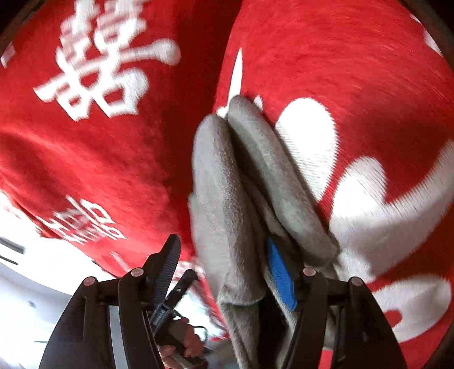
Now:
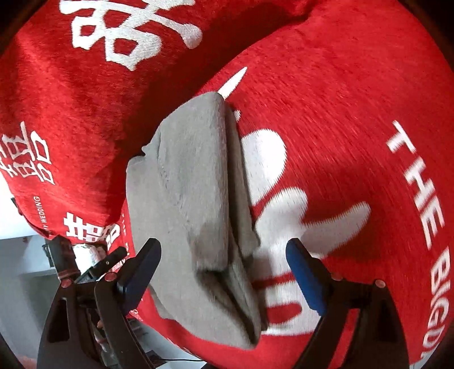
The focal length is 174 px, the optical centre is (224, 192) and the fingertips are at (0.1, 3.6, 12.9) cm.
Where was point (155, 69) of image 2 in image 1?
[157, 100]
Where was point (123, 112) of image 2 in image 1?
[152, 153]
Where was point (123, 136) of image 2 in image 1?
[166, 175]
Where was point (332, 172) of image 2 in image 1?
[394, 112]
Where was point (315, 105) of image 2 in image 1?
[328, 42]
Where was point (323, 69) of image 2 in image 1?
[308, 2]
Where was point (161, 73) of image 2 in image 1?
[165, 101]
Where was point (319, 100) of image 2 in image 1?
[329, 34]
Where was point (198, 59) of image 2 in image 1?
[191, 69]
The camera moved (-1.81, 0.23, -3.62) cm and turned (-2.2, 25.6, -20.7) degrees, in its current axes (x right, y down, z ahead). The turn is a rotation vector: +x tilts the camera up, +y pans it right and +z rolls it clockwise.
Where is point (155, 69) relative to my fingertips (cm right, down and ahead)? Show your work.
Match in image 1: (157, 100)
Lens distortion: too large to triangulate
Depth by eye: about 17.9 cm
Right of the camera: about -9.4 cm
Down from the camera: about -16.7 cm
From the fingertips = (right, down, depth) - fingertips = (-9.4, -16.7, 17.9) - (0.1, 3.6, 12.9) = (-9.5, -20.3, 5.0) cm
Is that point where the fingertips would close? no
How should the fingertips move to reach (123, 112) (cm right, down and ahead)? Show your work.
Match in image 1: (152, 153)
Lens distortion: too large to triangulate
Depth by eye: about 22.1 cm
Right of the camera: about -16.2 cm
Down from the camera: about -12.7 cm
From the fingertips = (right, down, depth) - fingertips = (-16.2, -12.7, 22.1) - (0.1, 3.6, 12.9) = (-16.3, -16.3, 9.2) cm
Is that point where the fingertips would close? no
